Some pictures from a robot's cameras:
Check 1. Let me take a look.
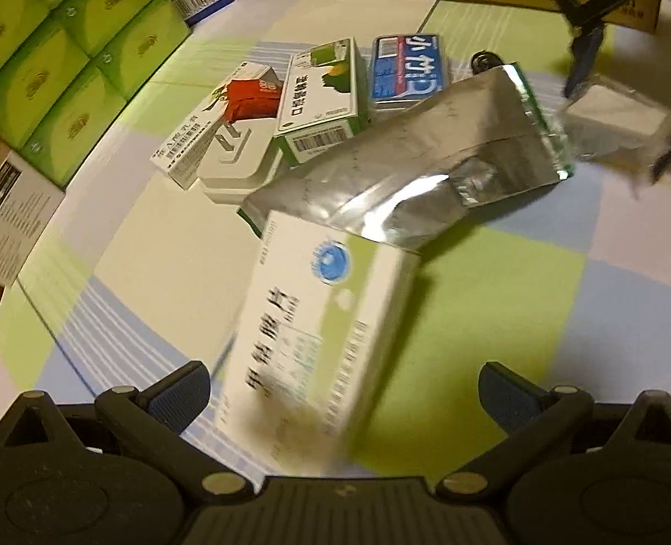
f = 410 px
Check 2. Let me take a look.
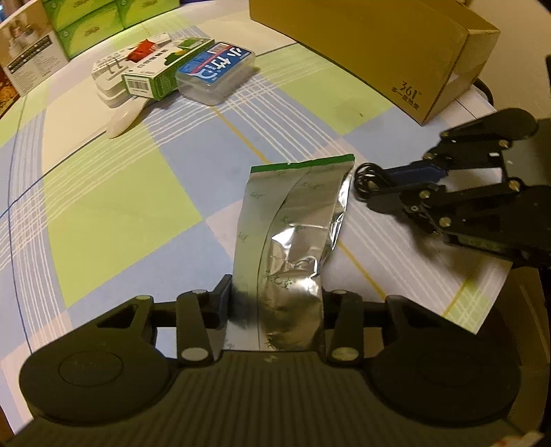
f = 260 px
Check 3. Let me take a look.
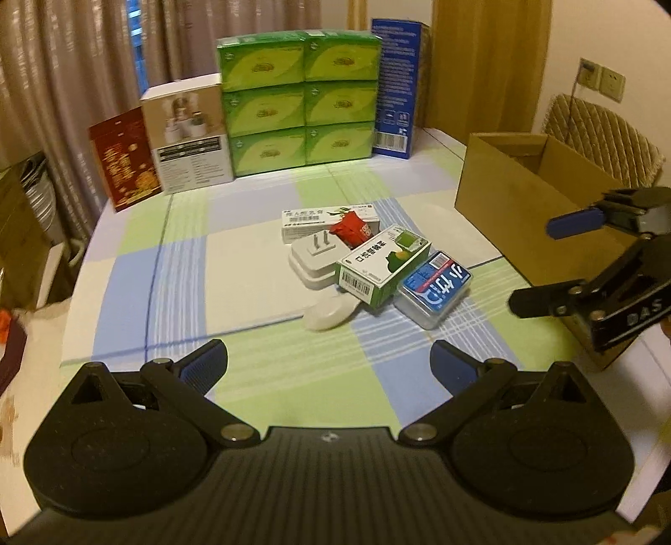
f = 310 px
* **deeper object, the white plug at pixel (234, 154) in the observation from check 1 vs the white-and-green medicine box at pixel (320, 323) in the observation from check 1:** white plug
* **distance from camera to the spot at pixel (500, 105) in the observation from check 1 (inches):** 8.2
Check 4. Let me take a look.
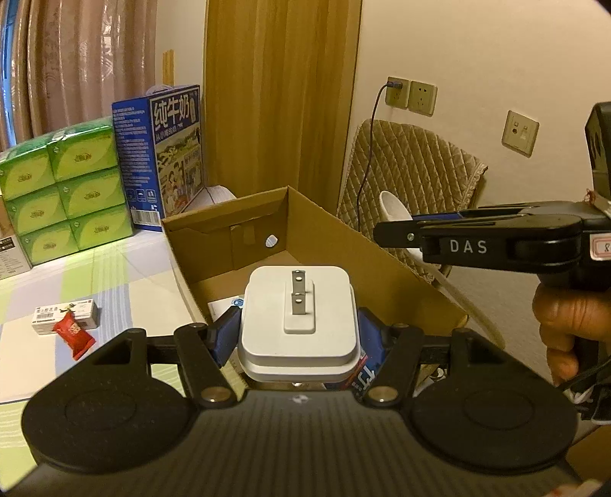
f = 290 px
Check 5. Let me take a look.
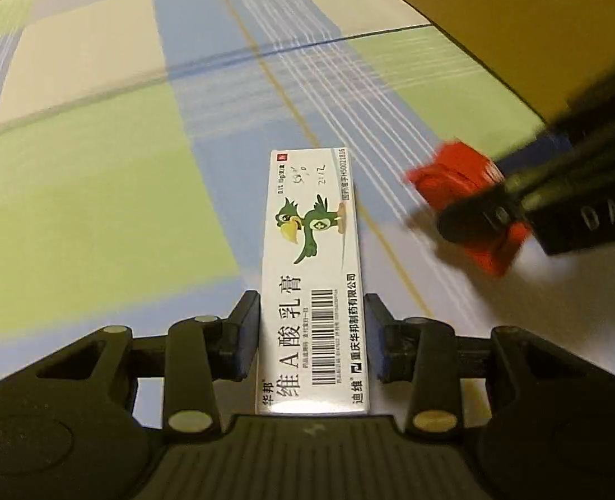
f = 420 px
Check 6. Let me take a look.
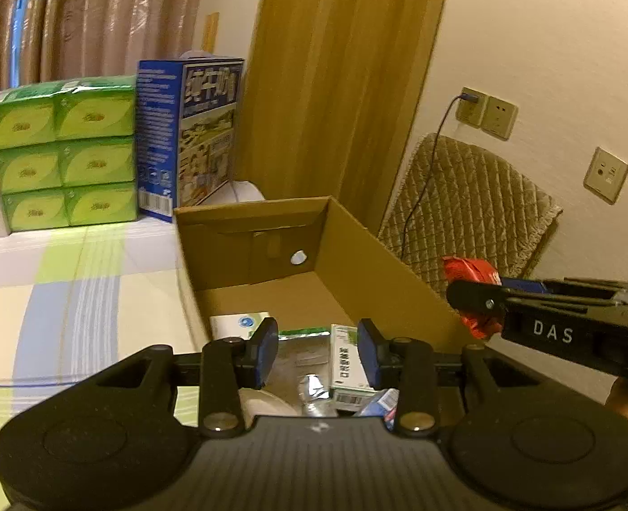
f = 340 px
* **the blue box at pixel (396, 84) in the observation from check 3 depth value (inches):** 19.1
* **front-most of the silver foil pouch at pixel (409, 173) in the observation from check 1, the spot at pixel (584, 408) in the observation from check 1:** spot at pixel (584, 408) in the observation from check 1
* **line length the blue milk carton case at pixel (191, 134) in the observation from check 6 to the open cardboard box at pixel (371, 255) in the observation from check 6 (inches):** 13.8
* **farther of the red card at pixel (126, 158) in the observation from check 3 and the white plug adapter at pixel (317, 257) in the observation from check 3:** red card
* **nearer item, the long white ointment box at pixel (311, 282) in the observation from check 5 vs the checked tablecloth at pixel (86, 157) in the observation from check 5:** long white ointment box
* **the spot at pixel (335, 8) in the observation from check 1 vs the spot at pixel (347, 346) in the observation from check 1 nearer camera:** spot at pixel (347, 346) in the observation from check 1
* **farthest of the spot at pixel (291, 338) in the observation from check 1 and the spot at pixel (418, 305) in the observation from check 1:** spot at pixel (418, 305) in the observation from check 1
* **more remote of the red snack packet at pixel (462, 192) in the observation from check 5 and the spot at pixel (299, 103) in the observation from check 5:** spot at pixel (299, 103) in the observation from check 5
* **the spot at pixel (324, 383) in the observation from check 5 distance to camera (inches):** 5.1
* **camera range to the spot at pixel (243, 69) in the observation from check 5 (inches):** 10.9
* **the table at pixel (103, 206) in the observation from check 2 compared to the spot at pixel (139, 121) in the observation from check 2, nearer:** table at pixel (103, 206) in the observation from check 2
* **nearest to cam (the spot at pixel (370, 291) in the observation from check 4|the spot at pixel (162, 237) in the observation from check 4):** spot at pixel (370, 291) in the observation from check 4
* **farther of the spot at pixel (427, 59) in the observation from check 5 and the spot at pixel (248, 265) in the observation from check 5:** spot at pixel (427, 59) in the observation from check 5
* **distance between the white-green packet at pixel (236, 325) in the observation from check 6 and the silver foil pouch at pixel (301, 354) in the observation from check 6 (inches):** 4.1
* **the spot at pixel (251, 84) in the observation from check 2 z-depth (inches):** 10.2
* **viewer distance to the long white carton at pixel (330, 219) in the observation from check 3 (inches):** 15.4
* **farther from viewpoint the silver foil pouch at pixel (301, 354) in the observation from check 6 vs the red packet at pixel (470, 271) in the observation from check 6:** silver foil pouch
